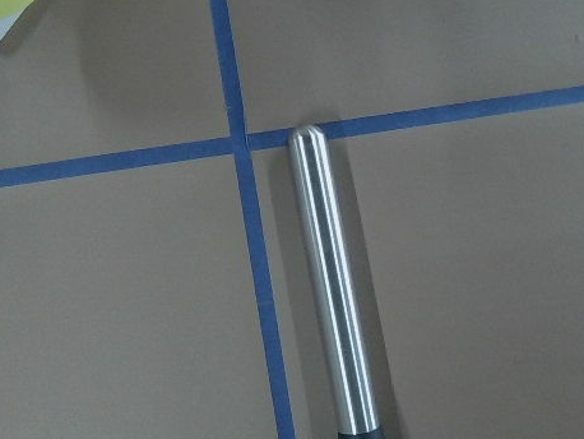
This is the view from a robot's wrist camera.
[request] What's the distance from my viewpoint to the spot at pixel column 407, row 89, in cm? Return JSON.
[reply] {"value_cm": 35.2}
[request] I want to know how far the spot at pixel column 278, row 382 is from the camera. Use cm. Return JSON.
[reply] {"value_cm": 34.6}
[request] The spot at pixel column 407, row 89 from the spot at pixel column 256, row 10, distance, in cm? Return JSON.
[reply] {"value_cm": 9.8}
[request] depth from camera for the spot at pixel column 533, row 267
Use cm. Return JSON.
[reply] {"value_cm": 35.1}
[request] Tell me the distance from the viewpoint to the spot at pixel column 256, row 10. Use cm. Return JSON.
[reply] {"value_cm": 35.0}
